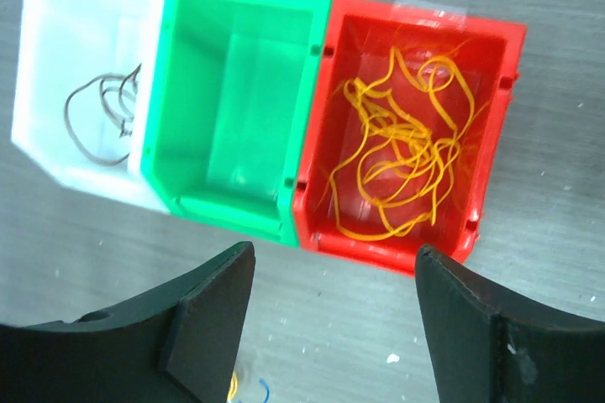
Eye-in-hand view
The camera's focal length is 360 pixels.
Would the red bin seen at (500, 109) be right of centre in a horizontally flipped copy of this image?
(a) yes (b) no
b
Should the camera pan left to bring the white bin seen at (46, 84) to the centre of the shot?
(a) no (b) yes
b
